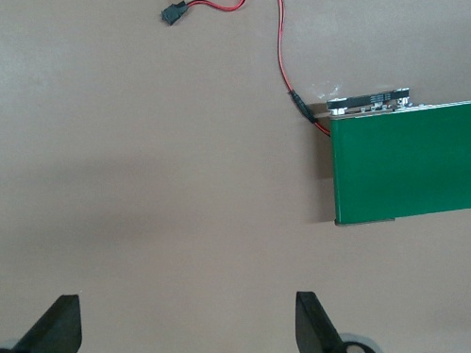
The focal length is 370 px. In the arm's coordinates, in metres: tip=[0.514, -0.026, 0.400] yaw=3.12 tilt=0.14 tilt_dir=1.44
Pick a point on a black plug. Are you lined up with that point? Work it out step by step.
Black plug: at (171, 13)
Going straight down, the gripper lands at: (210, 143)
Error right in the picture ≈ -0.051 m
Error up in the picture ≈ 0.186 m
Picture right, in the arm's axes = (cos(yaw), sin(yaw)) = (cos(3.12), sin(3.12)) = (-1.000, 0.022)
Picture up, in the arm's axes = (-sin(yaw), cos(yaw)) = (-0.022, -1.000)
Move = error right × picture right + error up × picture up = -0.051 × (-1.000, 0.022) + 0.186 × (-0.022, -1.000) = (0.047, -0.187) m
Target = tip + move = (0.514, -0.026) + (0.047, -0.187) = (0.561, -0.213) m
Length of the move = √(0.047² + (-0.187)²) = 0.193 m
Lined up (within 0.02 m)? 0.193 ≥ 0.02, so no
